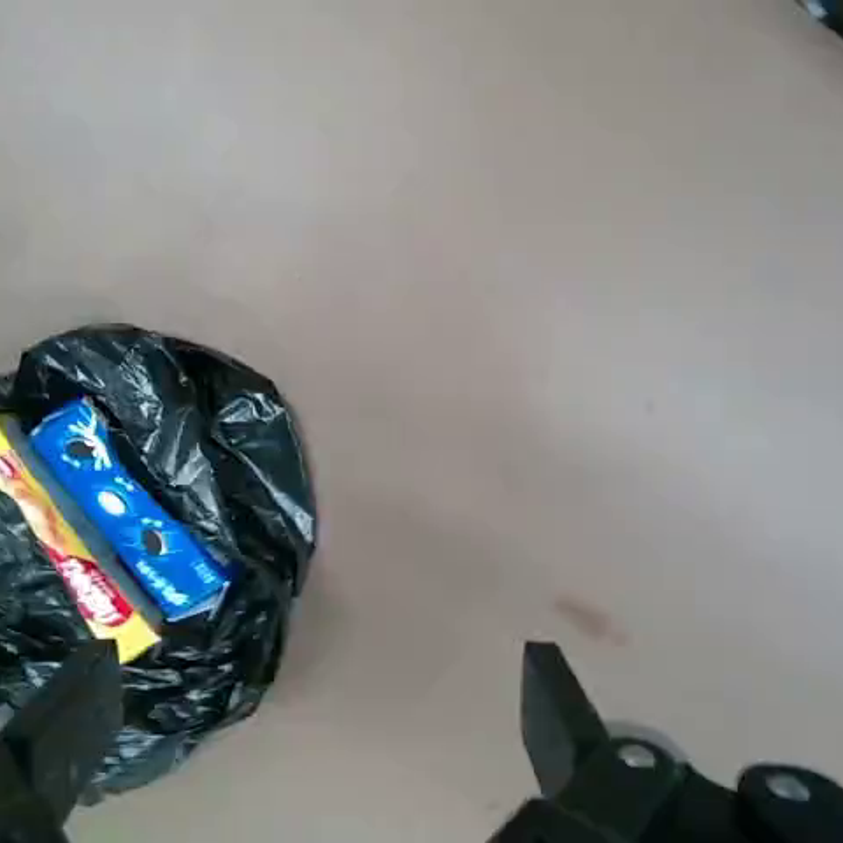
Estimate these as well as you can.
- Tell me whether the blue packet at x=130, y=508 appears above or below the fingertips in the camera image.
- Above
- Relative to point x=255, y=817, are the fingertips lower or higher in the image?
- Higher
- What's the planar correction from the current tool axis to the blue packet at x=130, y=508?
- Left 16.7 centimeters / down 5.0 centimeters
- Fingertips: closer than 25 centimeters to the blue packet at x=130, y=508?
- No
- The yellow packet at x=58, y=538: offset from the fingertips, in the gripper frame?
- Left 20.7 centimeters / down 6.3 centimeters / forward 30.6 centimeters
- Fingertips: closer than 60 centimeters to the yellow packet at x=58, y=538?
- Yes
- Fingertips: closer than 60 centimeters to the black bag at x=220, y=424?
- Yes
